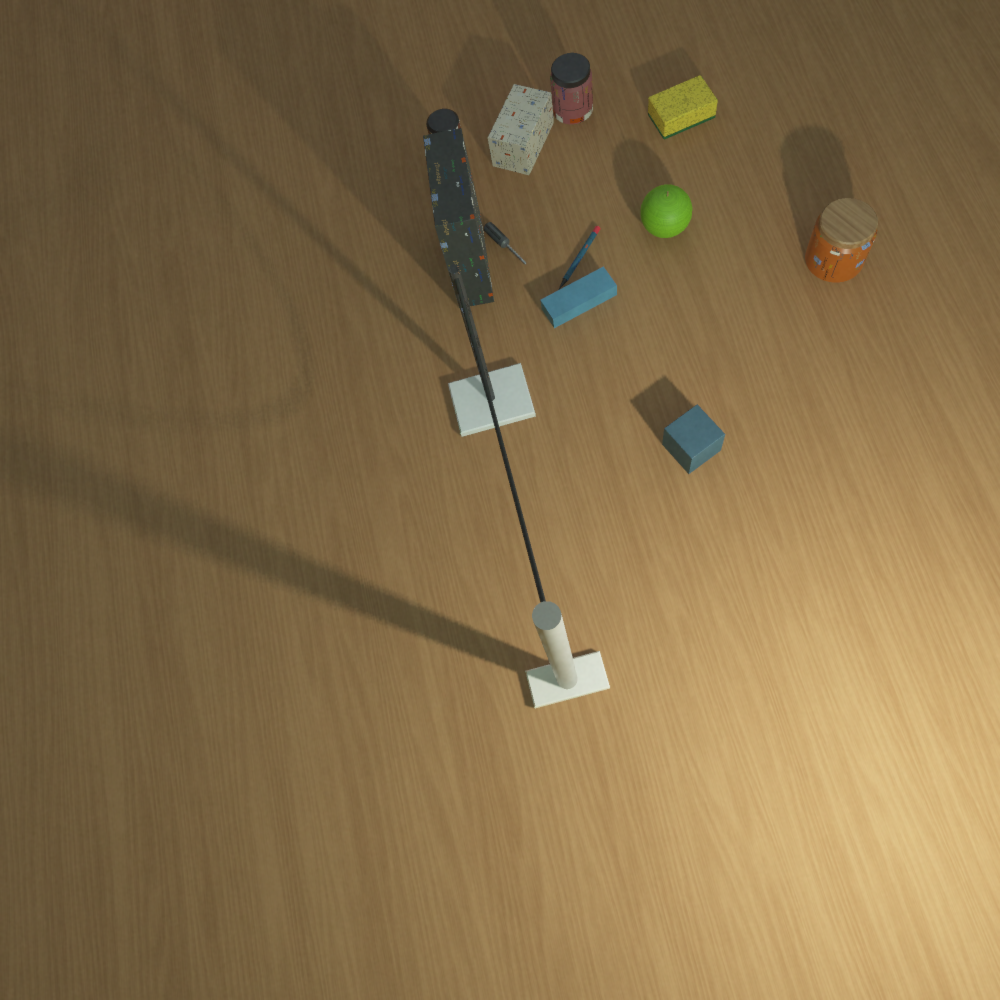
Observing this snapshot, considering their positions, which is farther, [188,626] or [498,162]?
[498,162]

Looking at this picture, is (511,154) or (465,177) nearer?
(465,177)

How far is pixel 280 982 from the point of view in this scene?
45.72 inches

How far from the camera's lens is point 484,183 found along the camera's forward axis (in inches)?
61.11

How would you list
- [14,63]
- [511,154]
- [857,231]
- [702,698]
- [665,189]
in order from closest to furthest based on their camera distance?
[702,698] < [857,231] < [665,189] < [511,154] < [14,63]

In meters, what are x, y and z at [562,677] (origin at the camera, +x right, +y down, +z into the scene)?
(0.078, 0.223, 1.135)

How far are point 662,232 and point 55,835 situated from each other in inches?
49.64

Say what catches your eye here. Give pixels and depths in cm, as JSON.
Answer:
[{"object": "jar", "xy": [841, 240], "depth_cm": 131.7}, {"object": "screwdriver", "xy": [500, 238], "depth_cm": 148.7}]

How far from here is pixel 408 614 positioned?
1308 millimetres

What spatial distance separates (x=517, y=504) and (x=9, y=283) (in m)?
1.148

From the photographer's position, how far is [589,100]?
1.534m

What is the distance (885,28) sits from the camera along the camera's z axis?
156.2 centimetres

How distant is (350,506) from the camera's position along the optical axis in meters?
1.377

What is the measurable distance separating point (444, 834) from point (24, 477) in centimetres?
88.5

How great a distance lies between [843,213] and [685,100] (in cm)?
36.1

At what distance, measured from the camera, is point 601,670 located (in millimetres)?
1233

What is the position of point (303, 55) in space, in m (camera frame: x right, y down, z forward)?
(-0.370, -0.837, 1.703)

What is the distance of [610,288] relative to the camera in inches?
55.90
